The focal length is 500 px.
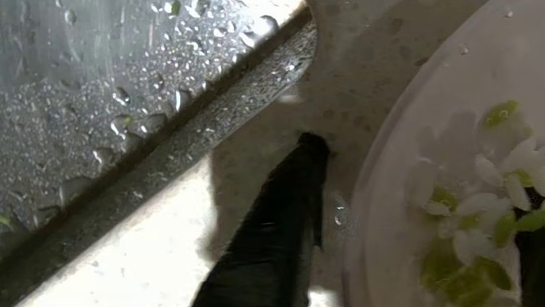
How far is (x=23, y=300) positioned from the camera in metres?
0.159

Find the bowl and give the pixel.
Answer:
[543, 51]

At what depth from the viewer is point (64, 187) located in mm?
158

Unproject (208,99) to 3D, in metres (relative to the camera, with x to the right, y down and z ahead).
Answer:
(-0.016, -0.014, 0.146)

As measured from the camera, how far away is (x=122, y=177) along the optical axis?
0.152m

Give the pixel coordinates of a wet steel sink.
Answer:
(20, 73)

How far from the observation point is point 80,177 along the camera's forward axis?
0.156 metres

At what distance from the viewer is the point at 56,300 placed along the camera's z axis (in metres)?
0.156

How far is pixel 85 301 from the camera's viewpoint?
15.4 centimetres

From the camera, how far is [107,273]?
150 millimetres

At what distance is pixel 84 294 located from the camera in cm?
15.4
